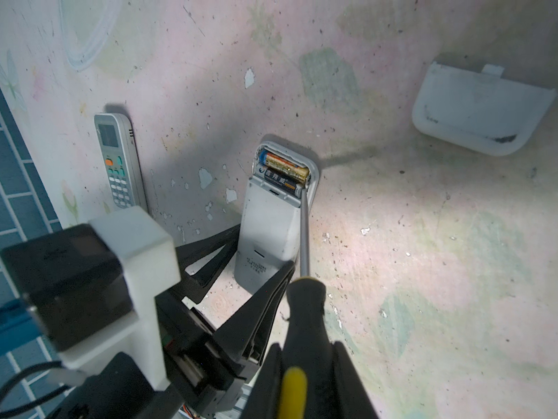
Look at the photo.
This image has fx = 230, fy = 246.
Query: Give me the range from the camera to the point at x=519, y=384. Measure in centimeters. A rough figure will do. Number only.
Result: 13
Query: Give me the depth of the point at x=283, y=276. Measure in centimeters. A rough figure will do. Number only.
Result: 18
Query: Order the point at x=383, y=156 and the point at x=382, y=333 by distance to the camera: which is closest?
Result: point at x=383, y=156
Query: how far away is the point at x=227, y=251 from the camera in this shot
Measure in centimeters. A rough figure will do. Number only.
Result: 22
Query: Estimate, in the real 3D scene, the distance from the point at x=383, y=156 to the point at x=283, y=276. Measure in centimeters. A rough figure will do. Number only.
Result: 11
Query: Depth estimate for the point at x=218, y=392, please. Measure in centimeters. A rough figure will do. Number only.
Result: 13
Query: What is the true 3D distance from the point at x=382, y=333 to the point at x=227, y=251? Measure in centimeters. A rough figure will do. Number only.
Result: 15
